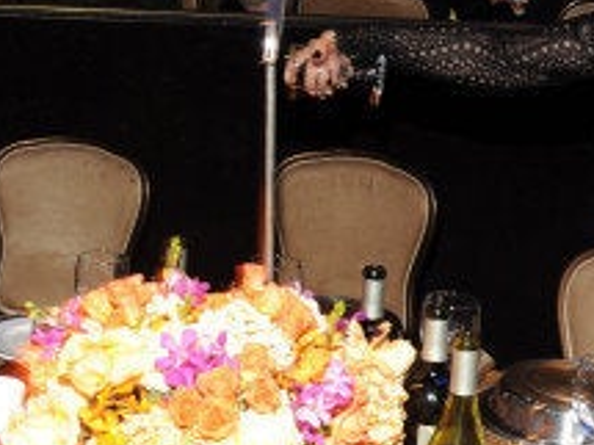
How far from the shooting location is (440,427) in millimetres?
1913

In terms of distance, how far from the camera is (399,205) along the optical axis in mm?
3683

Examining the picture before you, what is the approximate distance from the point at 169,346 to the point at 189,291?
0.14m

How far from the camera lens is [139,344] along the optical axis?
155 cm

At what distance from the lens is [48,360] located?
63.5 inches

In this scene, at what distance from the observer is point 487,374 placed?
8.24 feet

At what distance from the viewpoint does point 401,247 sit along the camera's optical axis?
370cm

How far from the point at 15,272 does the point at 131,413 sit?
2264 millimetres

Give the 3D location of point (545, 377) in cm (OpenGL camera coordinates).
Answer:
(42, -26, -242)

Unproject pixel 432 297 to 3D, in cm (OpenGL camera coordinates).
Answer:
(20, -11, -210)

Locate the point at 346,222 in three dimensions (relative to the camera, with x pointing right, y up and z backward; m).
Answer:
(0.13, 0.00, -3.73)

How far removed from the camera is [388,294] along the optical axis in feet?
12.1

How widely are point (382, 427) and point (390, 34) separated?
1647mm

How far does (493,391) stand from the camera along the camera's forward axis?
240 cm

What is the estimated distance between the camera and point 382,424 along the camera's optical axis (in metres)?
1.65
